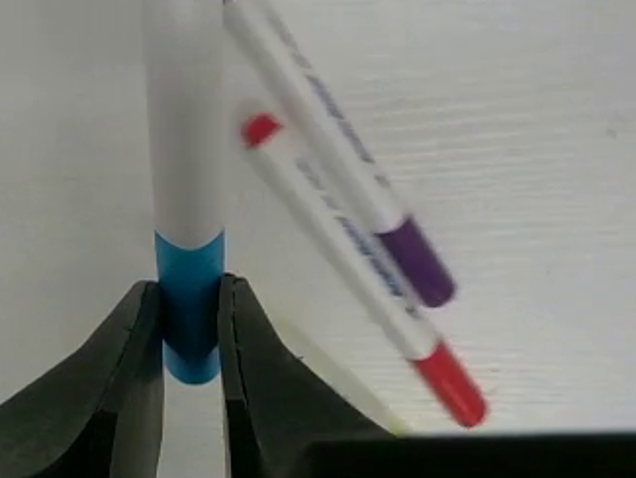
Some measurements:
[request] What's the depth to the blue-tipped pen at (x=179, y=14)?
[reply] Approximately 11.2 cm
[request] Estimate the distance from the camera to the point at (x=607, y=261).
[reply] Approximately 26.0 cm
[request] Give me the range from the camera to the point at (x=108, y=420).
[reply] Approximately 8.1 cm
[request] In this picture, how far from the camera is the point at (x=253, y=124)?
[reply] Approximately 23.8 cm
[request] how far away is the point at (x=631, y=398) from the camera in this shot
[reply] Approximately 27.3 cm
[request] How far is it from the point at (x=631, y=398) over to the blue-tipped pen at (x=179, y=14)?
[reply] Approximately 22.1 cm
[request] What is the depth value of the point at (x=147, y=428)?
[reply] Approximately 10.8 cm
